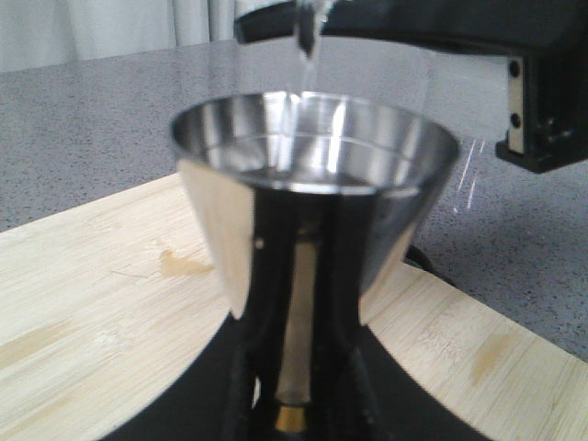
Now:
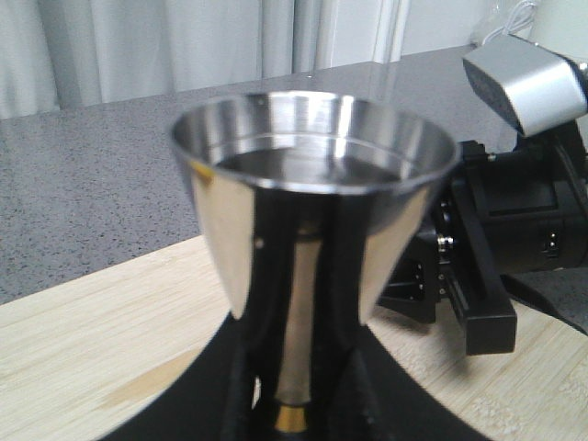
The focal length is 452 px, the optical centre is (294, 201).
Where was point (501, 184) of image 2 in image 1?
hidden
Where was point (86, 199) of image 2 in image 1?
out of view
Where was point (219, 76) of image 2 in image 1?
[127, 43]
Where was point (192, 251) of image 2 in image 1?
[61, 224]
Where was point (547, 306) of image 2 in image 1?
[424, 261]
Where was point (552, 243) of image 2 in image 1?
hidden
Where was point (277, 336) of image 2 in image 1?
on the gripper
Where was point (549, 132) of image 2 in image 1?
moved
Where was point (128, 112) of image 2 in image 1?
[19, 82]
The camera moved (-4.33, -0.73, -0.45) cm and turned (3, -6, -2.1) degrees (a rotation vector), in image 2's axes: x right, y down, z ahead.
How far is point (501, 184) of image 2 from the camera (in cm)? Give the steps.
Same point in image 1: hidden, so can't triangulate
Estimated depth ≈ 21.5 cm
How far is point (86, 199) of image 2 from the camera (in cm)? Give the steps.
Same point in image 1: out of view, so can't triangulate
Estimated depth ≈ 35.5 cm
